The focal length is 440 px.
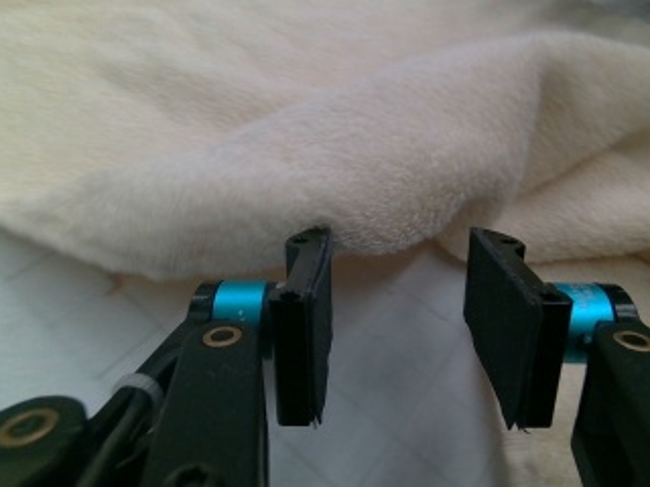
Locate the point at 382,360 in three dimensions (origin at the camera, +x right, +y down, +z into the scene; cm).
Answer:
(1.7, 3.4, 12.9)

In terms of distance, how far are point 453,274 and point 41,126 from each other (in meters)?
0.17

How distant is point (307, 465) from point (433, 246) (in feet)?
0.27

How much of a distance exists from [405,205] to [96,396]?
3.77 inches

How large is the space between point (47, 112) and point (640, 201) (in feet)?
0.77

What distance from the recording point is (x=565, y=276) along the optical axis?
143 mm

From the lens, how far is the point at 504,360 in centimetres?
8.0

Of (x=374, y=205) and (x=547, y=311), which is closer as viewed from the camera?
(x=547, y=311)

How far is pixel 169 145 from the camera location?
7.29 inches

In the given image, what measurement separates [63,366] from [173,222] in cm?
5.8

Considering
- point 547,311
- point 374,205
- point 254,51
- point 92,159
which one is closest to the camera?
point 547,311

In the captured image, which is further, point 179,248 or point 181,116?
point 181,116

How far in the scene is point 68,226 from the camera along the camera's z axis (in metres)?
0.11

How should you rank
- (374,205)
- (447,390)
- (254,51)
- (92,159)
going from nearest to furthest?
(374,205) < (447,390) < (92,159) < (254,51)

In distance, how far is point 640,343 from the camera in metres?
0.07

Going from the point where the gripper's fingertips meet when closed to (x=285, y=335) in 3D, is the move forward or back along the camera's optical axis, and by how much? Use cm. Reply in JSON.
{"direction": "back", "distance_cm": 3.9}

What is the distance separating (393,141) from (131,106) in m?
0.14

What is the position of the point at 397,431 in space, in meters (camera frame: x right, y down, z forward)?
(0.020, 0.050, 0.117)

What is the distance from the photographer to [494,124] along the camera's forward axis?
12.3 cm

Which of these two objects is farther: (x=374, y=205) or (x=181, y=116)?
(x=181, y=116)

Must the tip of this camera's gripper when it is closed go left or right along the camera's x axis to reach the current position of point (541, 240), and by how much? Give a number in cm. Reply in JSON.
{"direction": "right", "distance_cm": 5.3}

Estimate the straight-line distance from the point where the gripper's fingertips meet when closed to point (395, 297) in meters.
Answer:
0.03

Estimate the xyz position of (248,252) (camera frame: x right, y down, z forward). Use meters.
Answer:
(-0.018, 0.002, 0.109)

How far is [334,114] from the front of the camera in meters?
0.12

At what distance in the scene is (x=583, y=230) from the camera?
0.14 m

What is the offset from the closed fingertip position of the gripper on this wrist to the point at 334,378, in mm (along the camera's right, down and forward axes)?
(-15, 31, 13)

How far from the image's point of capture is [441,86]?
131 mm
